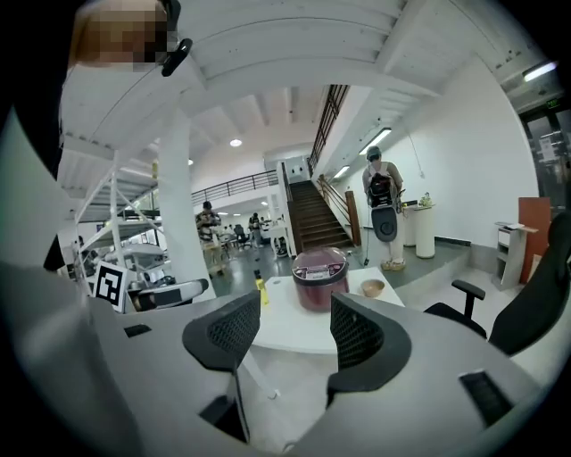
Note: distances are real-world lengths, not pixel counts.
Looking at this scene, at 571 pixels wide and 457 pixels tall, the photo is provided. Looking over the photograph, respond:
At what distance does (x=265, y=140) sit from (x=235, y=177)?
262.4 centimetres

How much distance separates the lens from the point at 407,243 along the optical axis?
205.9cm

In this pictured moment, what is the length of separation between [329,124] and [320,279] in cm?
402.3

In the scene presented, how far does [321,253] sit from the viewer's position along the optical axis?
64.2cm

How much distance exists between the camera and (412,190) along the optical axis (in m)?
2.246

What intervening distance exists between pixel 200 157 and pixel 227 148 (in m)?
1.753

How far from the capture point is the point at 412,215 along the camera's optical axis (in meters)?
1.891

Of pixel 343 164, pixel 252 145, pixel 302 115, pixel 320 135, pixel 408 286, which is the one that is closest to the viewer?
pixel 408 286

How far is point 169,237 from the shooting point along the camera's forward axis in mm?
961

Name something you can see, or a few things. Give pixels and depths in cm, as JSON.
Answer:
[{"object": "person", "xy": [383, 208], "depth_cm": 140.8}, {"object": "rice cooker", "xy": [320, 278], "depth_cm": 46.3}]

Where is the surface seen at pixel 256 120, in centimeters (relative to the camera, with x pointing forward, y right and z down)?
(573.5, -185.7, -548.3)

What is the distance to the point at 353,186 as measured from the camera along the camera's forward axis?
4855 millimetres

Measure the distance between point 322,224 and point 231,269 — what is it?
8.949 ft

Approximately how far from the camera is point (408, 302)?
2.960ft

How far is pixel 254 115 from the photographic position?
17.448 ft

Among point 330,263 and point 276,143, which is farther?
point 276,143

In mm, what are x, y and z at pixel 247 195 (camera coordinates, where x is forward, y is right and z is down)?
(6706, -2343, -1651)

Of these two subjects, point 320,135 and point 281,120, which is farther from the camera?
point 281,120
